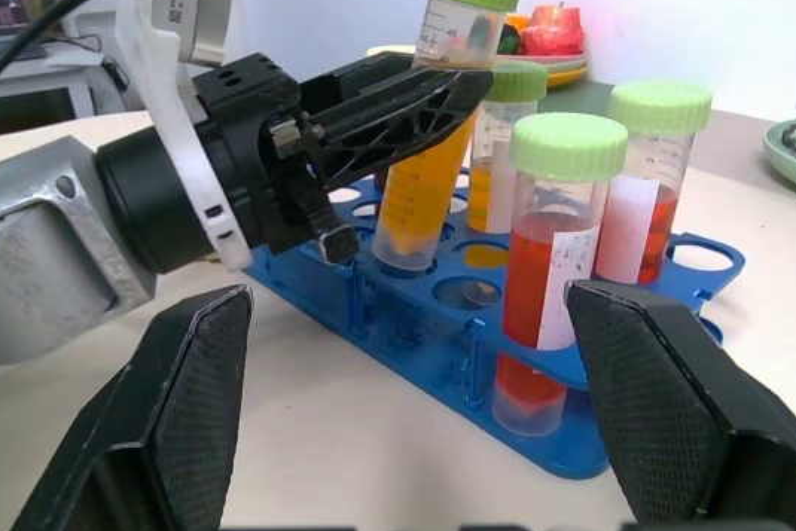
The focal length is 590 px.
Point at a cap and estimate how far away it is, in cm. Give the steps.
Location: (560, 146)
Opposite edges: (512, 141), (623, 153)
Size in pixels = √((623 - 512)² + (153 - 141)²) = 112 px
Physical size ≈ 3.1 cm
Depth = focal length × physical size / size in pixels = 590 × 3.1 / 112 = 16.3 cm
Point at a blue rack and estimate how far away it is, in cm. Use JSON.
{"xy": [406, 342], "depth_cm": 26.1}
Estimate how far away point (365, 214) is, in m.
0.31
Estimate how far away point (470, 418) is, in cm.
22.3
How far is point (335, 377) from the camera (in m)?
0.25
